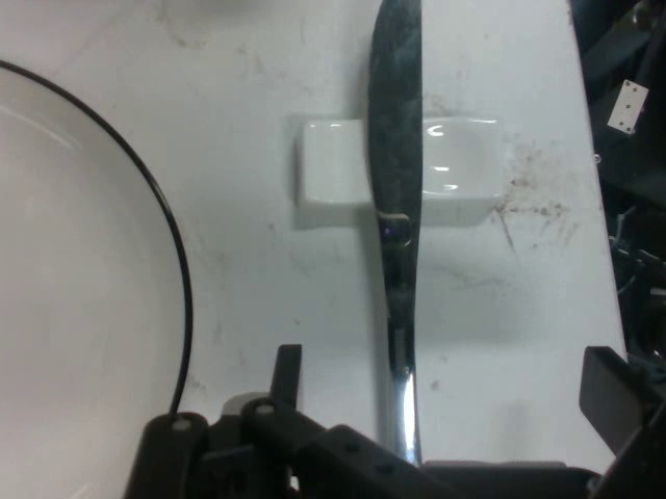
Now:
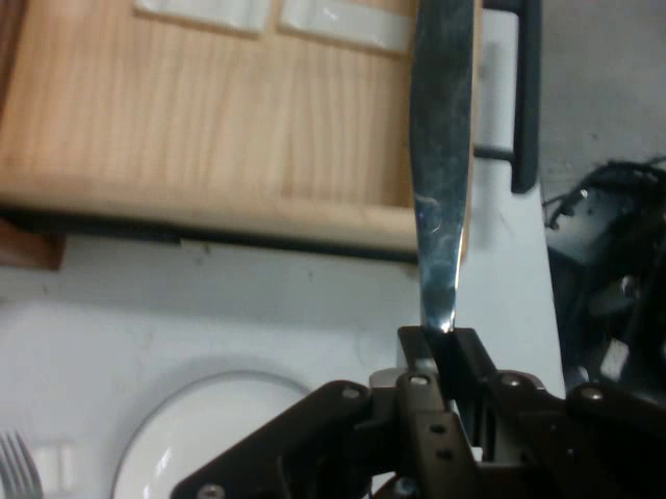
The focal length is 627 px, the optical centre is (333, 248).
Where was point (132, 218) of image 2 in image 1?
out of view
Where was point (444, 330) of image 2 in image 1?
moved
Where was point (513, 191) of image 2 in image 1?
out of view
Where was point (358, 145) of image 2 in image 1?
out of view
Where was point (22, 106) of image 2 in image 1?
out of view
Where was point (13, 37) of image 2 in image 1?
out of view
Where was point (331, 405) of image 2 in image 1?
on the gripper
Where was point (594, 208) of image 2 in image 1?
out of view
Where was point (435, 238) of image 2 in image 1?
moved
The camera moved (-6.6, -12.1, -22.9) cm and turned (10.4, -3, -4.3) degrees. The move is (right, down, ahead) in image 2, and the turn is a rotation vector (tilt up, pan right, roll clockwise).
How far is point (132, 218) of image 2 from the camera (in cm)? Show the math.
Match in image 1: out of view, so can't triangulate
Estimated depth ≈ 43.7 cm
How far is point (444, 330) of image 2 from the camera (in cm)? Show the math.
Match in image 1: it moved, so can't triangulate
Estimated depth ≈ 17.5 cm
